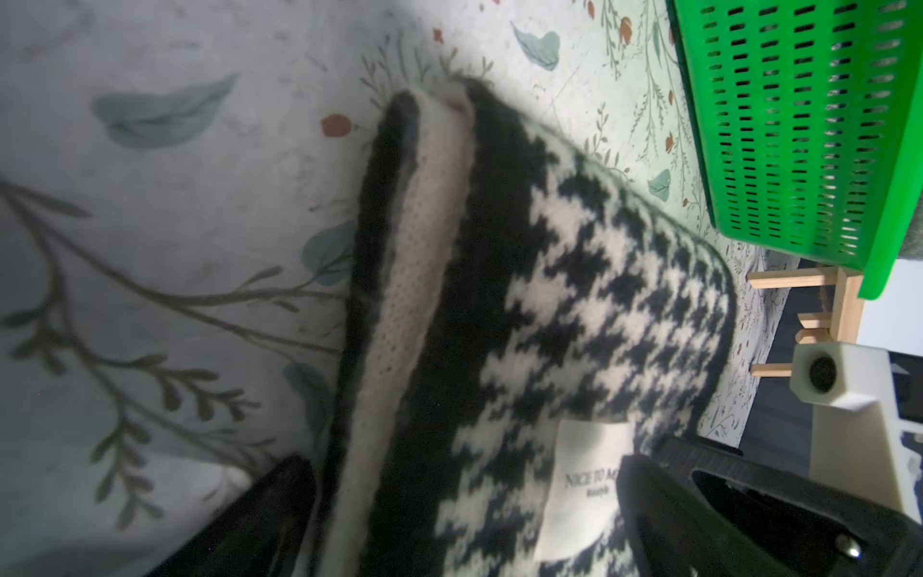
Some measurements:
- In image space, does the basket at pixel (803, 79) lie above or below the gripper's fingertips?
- Above
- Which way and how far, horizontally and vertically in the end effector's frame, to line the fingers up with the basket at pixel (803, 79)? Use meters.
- Right by 0.16 m / up by 0.10 m
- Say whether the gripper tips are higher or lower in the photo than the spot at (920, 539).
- Higher
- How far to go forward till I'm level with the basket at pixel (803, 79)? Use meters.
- Approx. 0.12 m
